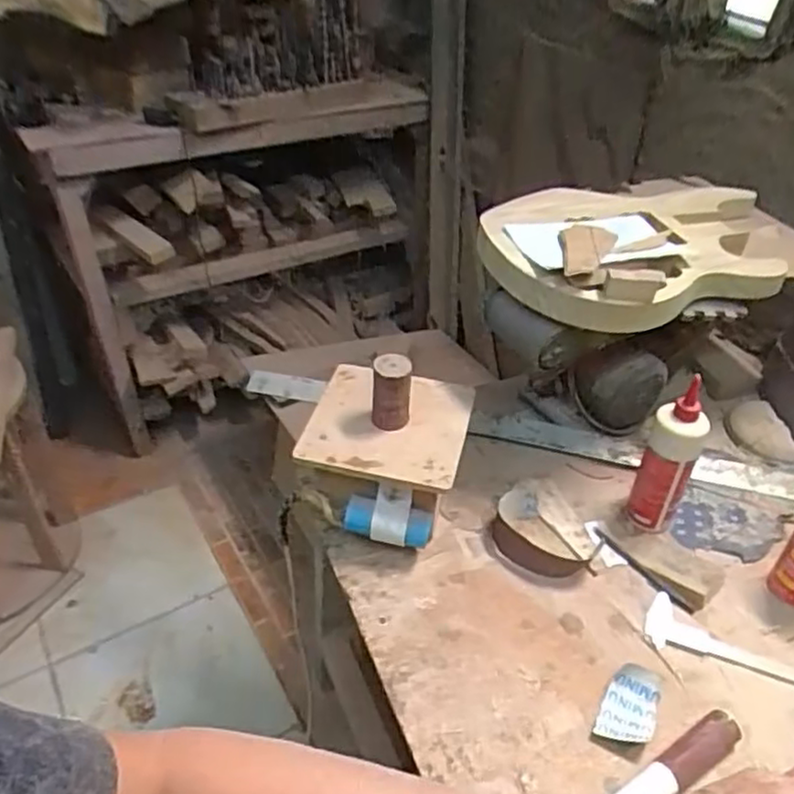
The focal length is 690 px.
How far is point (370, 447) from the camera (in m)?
0.85
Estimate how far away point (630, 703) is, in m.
0.76
